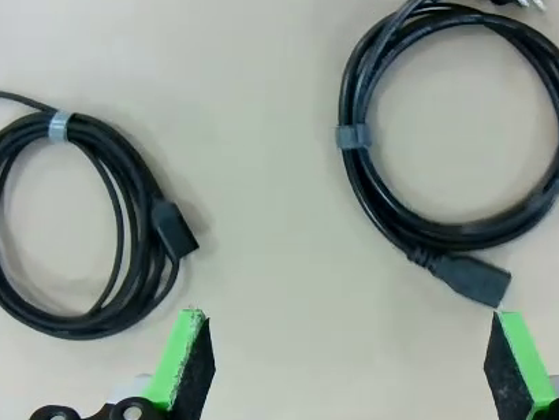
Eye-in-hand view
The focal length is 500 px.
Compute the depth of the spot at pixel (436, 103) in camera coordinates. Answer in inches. That's 10.3 in.
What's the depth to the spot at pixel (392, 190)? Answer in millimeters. Roughly 272 mm.
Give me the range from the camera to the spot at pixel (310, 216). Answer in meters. Roughly 0.279 m.
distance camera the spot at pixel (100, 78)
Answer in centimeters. It's 28.1 cm away.
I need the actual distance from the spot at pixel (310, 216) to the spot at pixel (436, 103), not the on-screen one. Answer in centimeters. It's about 9.6 cm.
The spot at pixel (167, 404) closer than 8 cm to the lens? no
